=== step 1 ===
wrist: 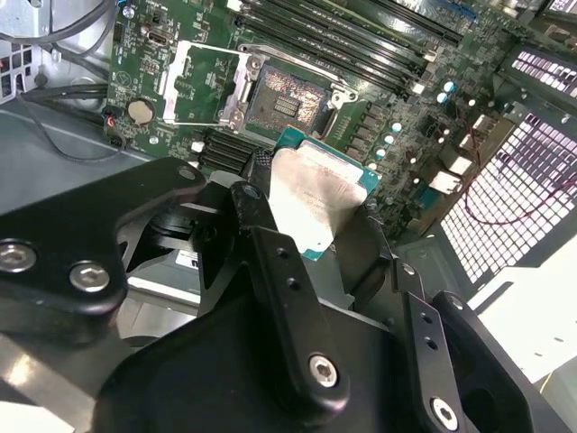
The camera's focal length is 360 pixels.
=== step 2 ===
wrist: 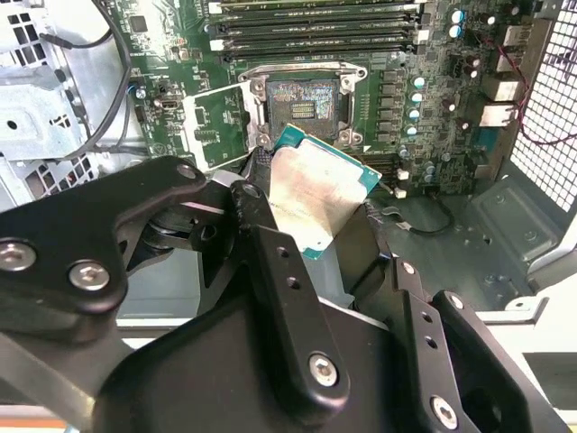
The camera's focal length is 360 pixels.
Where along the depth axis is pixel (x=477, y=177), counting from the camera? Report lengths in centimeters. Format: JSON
{"result_cm": 31}
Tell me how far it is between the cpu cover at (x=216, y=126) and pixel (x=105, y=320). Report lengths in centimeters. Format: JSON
{"result_cm": 27}
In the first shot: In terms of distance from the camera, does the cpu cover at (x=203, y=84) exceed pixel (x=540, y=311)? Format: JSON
{"result": false}
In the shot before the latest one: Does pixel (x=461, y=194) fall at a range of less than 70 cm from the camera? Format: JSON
{"result": true}
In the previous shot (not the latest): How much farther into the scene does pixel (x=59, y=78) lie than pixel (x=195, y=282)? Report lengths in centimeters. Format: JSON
{"result_cm": 7}
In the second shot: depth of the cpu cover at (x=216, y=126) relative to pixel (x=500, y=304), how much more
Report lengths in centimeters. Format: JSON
{"result_cm": 8}
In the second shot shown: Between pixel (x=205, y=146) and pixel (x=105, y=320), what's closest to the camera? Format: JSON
{"result": "pixel (x=105, y=320)"}
